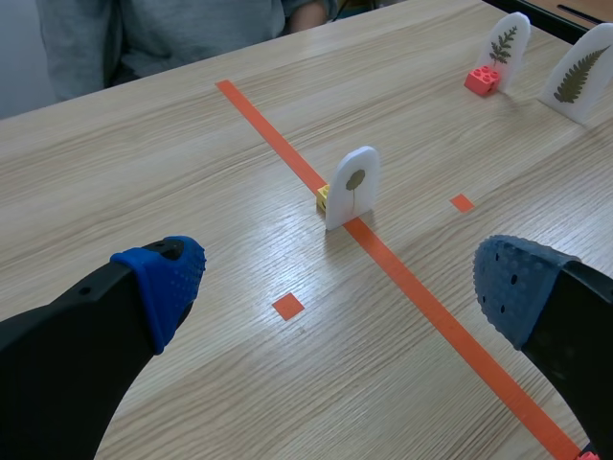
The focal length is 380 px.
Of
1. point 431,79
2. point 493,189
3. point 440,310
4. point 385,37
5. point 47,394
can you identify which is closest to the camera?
point 47,394

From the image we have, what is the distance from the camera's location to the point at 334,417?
267 millimetres

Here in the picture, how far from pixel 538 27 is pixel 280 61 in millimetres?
474

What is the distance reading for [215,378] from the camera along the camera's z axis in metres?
0.280

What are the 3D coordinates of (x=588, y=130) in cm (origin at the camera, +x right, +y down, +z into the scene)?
(34.3, -13.1, 45.9)

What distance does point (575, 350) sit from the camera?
80 mm

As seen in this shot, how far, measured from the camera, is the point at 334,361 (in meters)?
0.290

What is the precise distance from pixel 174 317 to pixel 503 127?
1.547 ft

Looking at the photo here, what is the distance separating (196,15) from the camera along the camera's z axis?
57.4 cm

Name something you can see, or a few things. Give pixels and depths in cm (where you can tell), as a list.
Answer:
- yellow brick [323, 196]
- red brick [484, 80]: 48.0 cm
- green-leaf card [505, 46]: 46.1 cm
- fern card [579, 73]: 43.4 cm

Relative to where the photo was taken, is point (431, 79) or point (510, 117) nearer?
point (510, 117)

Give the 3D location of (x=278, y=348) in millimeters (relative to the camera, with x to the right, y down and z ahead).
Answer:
(-25, 87, 294)

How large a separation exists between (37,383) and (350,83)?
1.617 feet

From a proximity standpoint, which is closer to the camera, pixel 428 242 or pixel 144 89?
pixel 428 242

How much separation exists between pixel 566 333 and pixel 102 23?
702 mm

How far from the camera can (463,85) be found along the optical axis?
1.638 feet

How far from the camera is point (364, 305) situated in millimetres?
317

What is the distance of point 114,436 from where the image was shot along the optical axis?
0.838 ft
